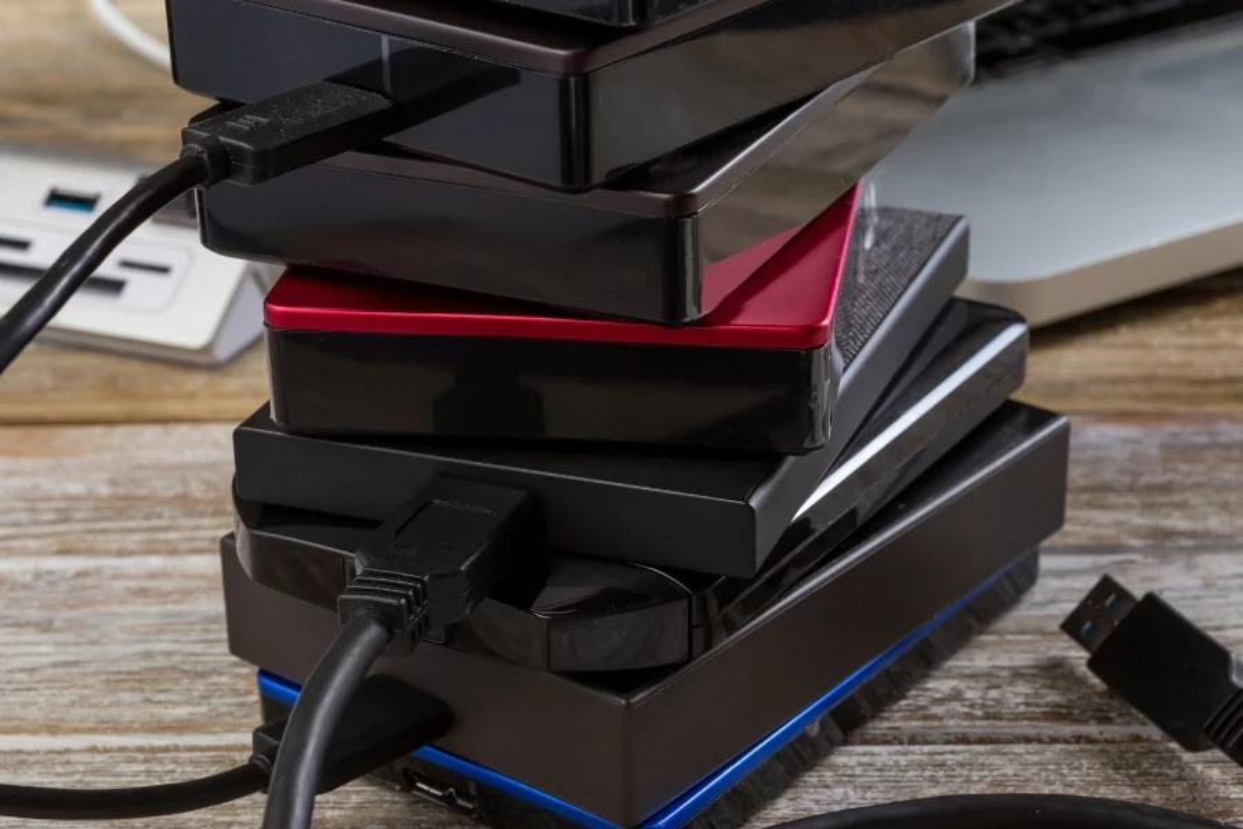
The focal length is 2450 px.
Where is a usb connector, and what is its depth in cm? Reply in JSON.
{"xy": [438, 557], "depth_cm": 31.8}
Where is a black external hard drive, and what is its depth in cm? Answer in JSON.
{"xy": [670, 598], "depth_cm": 32.6}
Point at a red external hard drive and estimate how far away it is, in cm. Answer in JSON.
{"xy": [571, 358], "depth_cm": 33.4}
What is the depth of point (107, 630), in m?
0.40
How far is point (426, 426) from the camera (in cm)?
34.2
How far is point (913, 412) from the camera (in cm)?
37.6
